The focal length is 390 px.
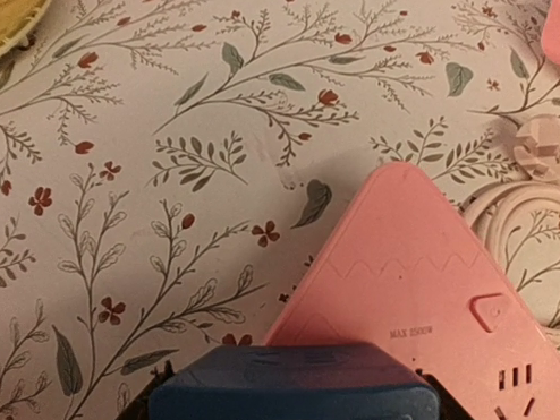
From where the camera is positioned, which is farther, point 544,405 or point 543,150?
point 543,150

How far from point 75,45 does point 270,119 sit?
16.2cm

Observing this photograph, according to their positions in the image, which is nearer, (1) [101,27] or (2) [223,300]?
(2) [223,300]

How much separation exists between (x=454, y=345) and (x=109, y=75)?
0.241 m

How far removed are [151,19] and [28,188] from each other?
0.144 metres

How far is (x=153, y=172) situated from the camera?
195 mm

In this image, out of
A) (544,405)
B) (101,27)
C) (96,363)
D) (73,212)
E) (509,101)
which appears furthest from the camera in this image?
(101,27)

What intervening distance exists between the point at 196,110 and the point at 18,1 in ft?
0.745

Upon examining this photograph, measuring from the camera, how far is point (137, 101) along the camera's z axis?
0.701 ft

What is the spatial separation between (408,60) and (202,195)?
15.4 centimetres

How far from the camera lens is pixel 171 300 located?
169mm

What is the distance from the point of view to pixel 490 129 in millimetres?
205

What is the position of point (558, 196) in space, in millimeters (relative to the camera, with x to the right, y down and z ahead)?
(150, -7, 171)

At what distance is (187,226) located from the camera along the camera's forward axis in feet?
0.601

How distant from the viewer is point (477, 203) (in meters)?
0.183

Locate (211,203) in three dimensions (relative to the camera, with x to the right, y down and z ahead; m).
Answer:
(-0.034, -0.003, 0.188)

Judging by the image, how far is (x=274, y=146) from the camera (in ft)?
0.657

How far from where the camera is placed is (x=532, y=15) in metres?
0.254

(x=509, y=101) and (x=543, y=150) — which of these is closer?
(x=543, y=150)

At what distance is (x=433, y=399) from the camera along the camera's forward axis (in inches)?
2.61

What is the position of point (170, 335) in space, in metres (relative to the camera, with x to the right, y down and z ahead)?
(-0.049, 0.057, 0.163)

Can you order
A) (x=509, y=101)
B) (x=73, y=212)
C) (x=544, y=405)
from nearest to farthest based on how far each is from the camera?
(x=544, y=405) < (x=73, y=212) < (x=509, y=101)

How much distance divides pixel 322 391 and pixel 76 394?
0.143 meters
